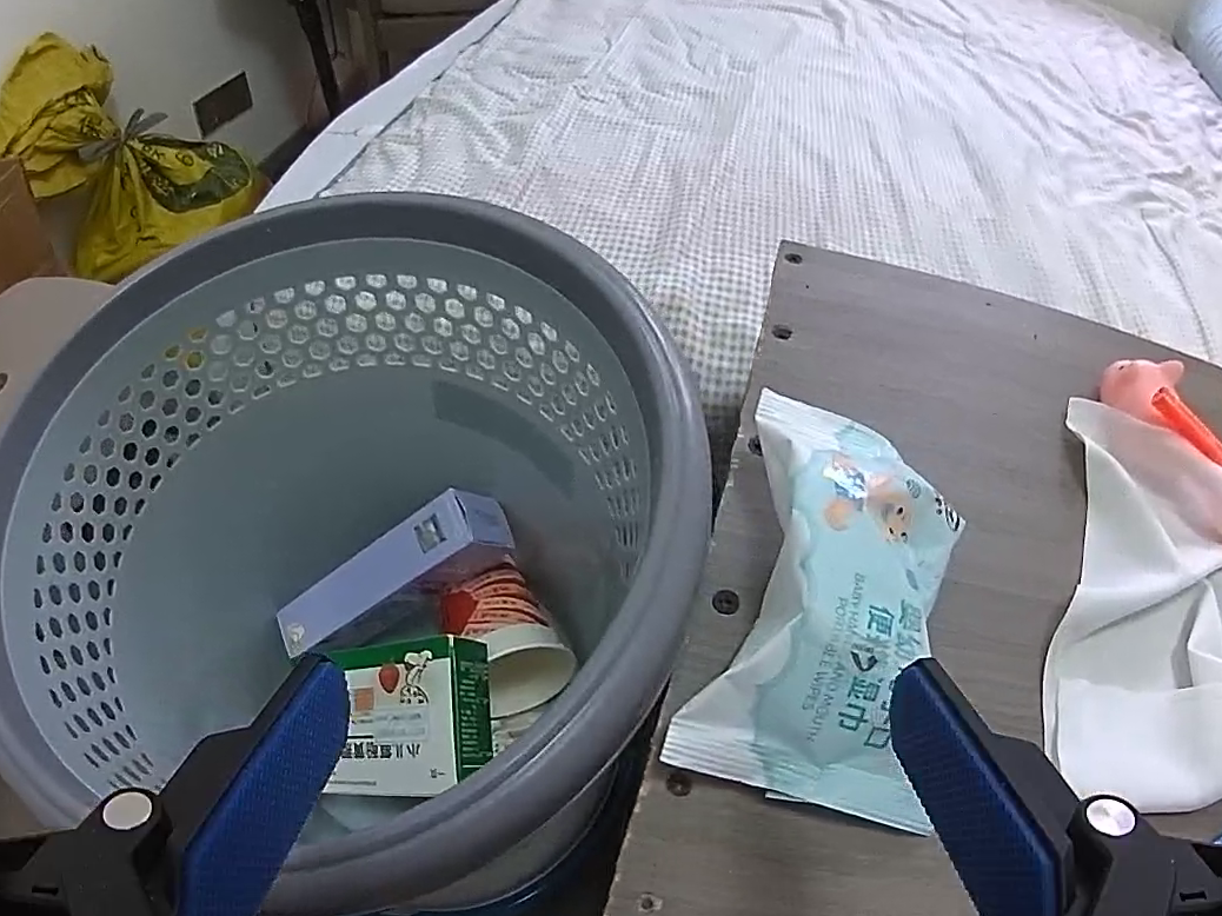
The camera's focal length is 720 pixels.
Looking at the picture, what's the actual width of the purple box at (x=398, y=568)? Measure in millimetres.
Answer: Best guess: 42 mm.
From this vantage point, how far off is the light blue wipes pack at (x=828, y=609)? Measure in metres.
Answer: Depth: 0.161 m.
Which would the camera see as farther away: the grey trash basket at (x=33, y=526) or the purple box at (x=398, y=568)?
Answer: The purple box is more distant.
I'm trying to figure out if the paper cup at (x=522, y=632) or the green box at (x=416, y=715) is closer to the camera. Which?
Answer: The green box sits closer.
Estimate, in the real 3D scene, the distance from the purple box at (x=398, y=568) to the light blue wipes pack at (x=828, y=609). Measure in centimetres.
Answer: The distance is about 26.4 cm.
